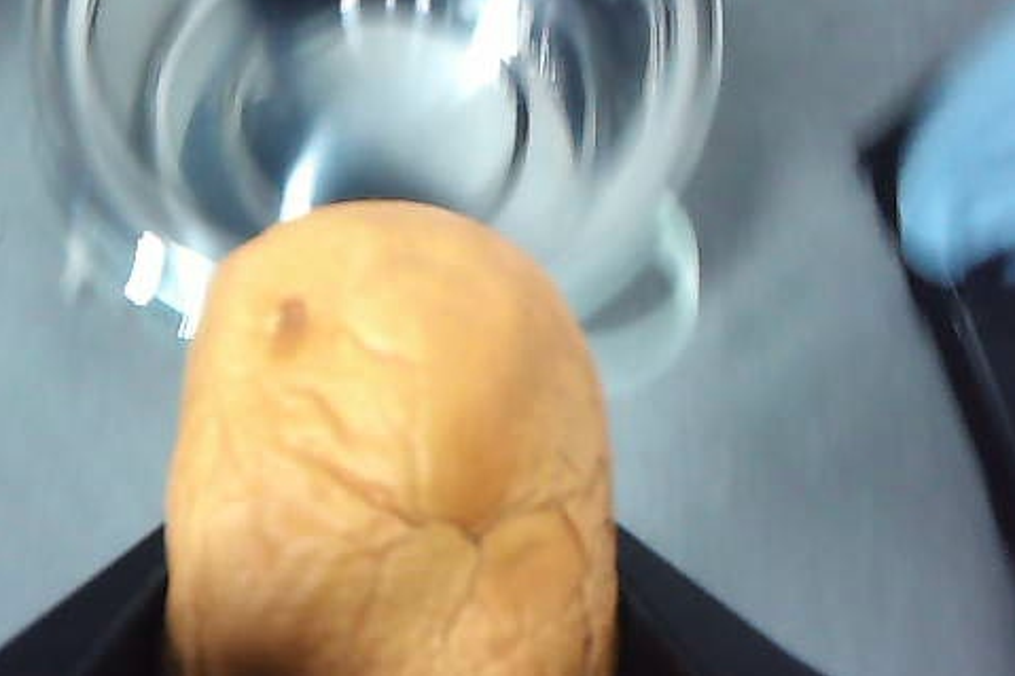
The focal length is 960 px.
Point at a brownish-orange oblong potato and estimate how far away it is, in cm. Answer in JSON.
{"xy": [390, 522], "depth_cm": 8.8}
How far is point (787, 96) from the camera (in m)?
0.47
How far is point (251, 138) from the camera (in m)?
0.43
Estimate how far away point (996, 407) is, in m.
0.41
